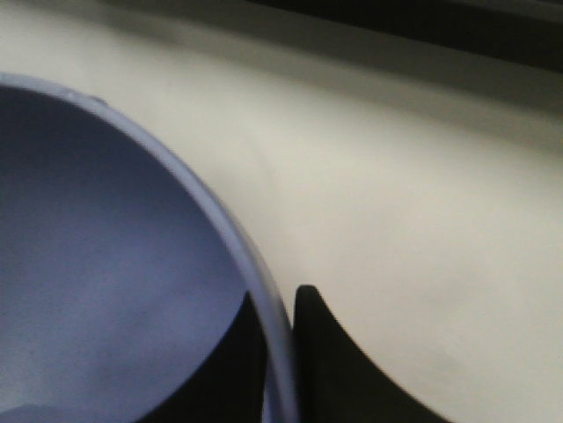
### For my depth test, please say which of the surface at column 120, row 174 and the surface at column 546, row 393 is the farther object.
The surface at column 546, row 393.

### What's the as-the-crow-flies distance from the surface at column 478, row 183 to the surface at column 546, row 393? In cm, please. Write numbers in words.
Seventeen centimetres.

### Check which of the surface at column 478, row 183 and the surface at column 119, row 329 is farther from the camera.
The surface at column 478, row 183.

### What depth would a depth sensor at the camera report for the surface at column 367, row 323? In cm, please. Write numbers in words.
Thirty-seven centimetres.

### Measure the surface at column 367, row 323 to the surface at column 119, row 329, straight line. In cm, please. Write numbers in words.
Twenty-five centimetres.

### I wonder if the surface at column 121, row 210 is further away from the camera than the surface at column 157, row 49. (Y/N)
N.

